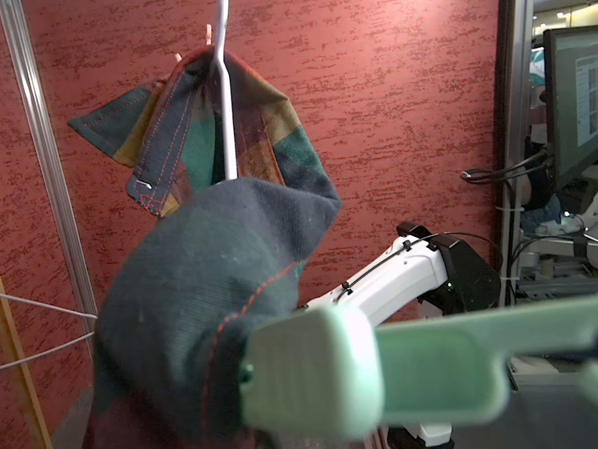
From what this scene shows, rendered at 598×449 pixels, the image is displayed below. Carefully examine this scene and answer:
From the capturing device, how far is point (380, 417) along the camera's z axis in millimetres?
68

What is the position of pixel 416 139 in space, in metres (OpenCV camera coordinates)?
(0.240, -0.171, 0.781)

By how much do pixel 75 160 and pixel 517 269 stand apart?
1037mm

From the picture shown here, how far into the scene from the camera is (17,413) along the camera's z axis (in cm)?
65.1

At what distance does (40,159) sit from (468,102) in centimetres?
96.0

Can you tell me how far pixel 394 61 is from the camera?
0.73 m

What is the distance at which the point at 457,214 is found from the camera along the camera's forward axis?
83.2cm

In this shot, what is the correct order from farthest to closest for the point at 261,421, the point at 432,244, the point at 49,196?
the point at 49,196 > the point at 432,244 > the point at 261,421

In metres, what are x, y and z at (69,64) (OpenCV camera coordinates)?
(-0.527, -0.346, 0.707)

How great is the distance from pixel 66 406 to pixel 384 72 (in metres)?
1.04

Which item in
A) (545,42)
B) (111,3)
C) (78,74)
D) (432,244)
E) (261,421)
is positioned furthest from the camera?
(78,74)

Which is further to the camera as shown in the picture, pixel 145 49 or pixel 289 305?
pixel 145 49

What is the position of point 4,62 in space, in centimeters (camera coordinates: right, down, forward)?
(-64.0, -33.2, 64.4)

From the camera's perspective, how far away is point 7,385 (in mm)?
628

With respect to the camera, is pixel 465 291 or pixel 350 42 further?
pixel 350 42

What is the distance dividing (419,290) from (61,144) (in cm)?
82.9

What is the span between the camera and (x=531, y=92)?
73.1 cm

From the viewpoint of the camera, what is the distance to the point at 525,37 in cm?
69.8

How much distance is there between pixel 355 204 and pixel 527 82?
373 mm

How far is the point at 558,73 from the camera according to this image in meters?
0.58

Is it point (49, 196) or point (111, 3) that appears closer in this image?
point (111, 3)

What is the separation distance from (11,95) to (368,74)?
778 mm

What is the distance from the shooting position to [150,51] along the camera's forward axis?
27.75 inches
